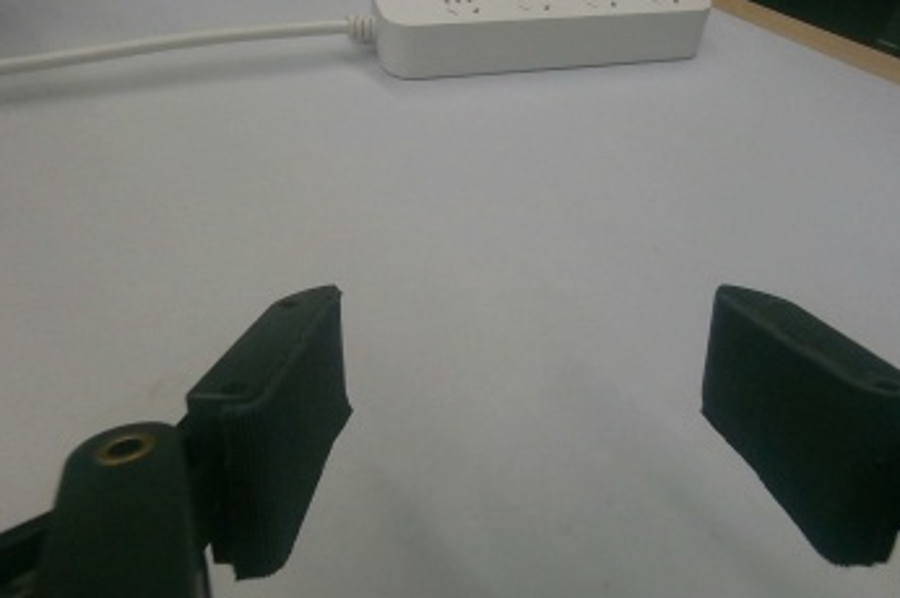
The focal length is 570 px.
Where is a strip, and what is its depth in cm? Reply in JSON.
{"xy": [542, 19], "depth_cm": 31.1}
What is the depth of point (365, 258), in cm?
22.3
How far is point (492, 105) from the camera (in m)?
0.309
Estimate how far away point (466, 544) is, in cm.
15.2
